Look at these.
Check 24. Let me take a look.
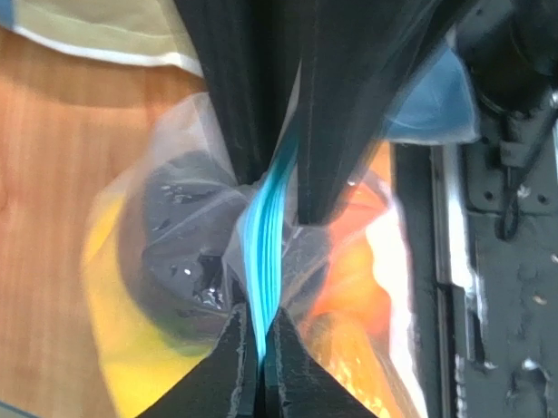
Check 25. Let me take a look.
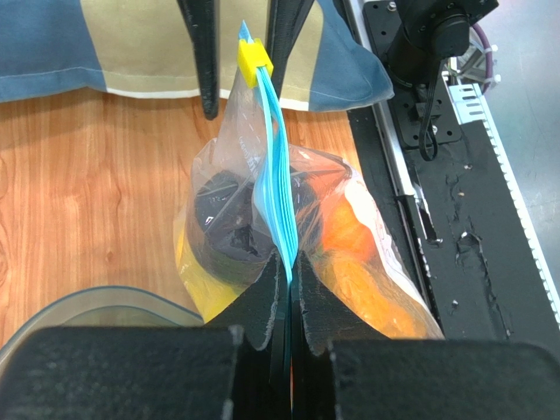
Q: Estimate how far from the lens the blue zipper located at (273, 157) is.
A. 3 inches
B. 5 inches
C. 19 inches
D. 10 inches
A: B. 5 inches
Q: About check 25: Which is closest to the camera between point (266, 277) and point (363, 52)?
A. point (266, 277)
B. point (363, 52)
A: A. point (266, 277)
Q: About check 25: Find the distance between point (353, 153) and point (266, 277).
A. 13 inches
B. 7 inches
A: A. 13 inches
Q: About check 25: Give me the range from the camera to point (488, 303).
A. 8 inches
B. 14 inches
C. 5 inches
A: B. 14 inches
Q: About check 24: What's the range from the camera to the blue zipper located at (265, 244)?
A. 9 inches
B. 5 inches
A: B. 5 inches
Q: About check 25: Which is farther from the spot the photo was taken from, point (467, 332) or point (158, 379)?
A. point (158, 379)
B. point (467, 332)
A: B. point (467, 332)
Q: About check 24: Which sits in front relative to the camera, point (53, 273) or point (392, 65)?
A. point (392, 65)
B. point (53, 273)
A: A. point (392, 65)
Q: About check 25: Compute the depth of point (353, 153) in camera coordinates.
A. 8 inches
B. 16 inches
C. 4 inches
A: B. 16 inches
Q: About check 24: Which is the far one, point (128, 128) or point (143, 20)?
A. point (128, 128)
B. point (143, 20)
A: A. point (128, 128)
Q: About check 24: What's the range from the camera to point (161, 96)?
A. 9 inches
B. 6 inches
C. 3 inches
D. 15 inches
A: D. 15 inches
